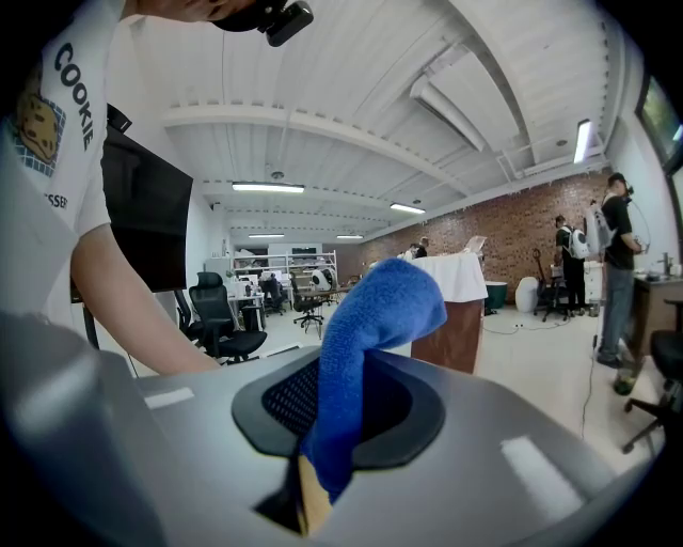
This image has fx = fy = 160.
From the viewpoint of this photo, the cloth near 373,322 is 0.09 m away.
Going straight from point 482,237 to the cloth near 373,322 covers 1.37 m.
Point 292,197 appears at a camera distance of 3.34 m.
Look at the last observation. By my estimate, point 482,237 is 0.96 m from the camera.
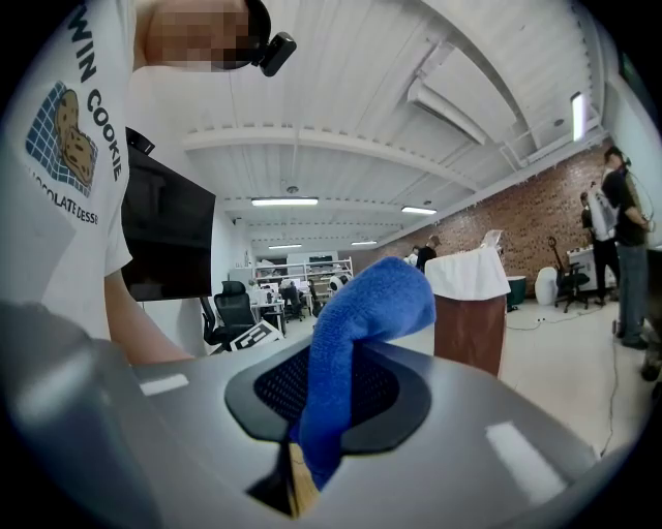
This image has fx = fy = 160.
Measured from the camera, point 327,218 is 4.25 m away.
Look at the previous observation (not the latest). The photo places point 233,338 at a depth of 1.37 m.
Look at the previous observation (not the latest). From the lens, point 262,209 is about 3.75 m away.
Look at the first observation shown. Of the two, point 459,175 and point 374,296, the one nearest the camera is point 374,296.
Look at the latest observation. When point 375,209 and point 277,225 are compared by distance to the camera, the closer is point 375,209.
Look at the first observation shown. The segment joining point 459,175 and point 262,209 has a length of 4.62 m.
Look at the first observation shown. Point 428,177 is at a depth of 2.80 m.
